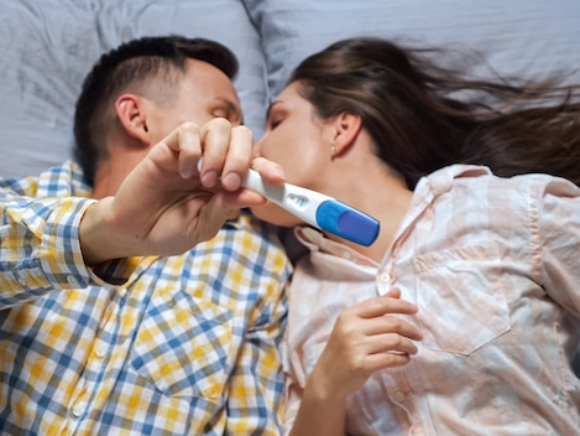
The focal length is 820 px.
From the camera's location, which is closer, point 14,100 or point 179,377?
point 179,377

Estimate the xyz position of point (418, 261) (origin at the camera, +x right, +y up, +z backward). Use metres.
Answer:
(0.18, -0.06, -1.12)

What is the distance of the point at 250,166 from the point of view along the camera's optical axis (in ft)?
2.68

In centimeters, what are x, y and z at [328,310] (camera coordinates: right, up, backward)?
(6, -13, -119)

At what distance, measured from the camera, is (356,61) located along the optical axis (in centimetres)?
136

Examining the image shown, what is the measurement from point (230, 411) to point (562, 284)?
48 cm

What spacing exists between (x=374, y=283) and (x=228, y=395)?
10.4 inches

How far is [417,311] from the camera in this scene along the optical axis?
1.06 metres

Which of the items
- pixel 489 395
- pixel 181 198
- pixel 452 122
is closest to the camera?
pixel 181 198

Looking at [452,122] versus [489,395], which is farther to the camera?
[452,122]

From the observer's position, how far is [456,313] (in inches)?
42.4

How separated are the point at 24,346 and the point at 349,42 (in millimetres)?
729

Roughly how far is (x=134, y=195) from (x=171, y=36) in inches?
25.9

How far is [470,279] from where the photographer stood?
108 centimetres

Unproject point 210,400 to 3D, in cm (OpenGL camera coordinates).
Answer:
(-11, -25, -112)

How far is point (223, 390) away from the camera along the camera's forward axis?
1141 millimetres

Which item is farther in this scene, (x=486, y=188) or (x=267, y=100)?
(x=267, y=100)

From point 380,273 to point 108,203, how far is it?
16.9 inches

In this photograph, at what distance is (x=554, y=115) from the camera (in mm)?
1384

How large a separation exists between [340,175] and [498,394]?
40cm

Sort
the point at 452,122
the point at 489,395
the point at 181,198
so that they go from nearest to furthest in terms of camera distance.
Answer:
the point at 181,198 < the point at 489,395 < the point at 452,122

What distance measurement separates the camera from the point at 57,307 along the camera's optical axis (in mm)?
1110

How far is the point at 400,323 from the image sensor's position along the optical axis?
1.03m
